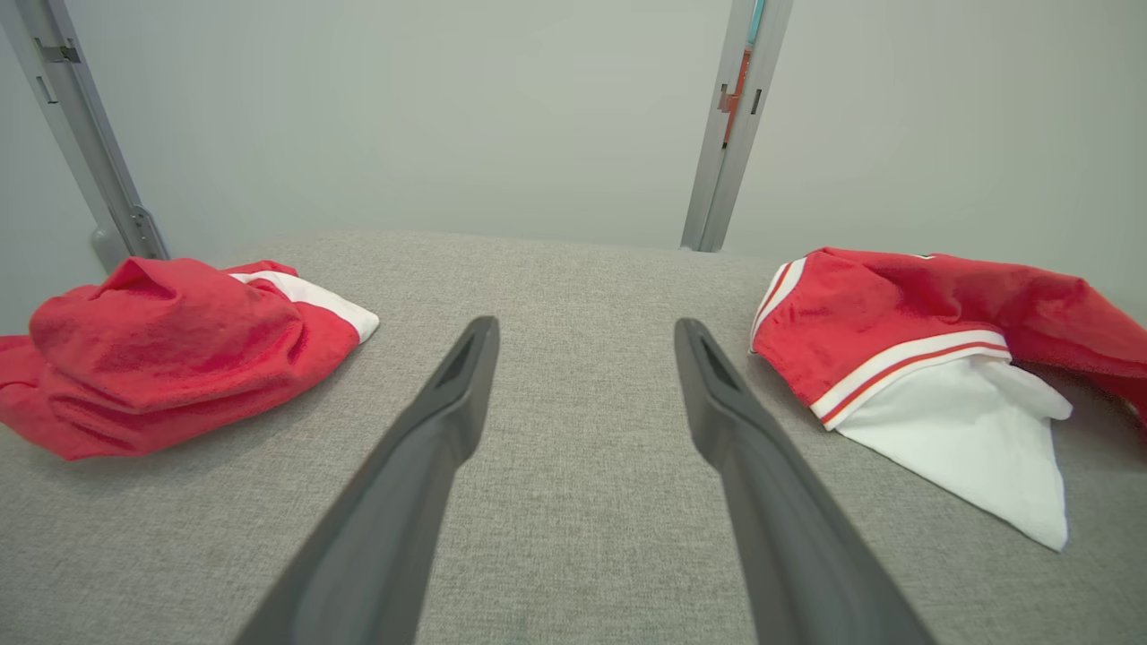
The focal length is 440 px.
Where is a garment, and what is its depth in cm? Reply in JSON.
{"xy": [173, 350], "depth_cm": 18.4}
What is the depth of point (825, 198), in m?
0.721
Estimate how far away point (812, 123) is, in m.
0.659
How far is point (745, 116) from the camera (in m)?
0.657
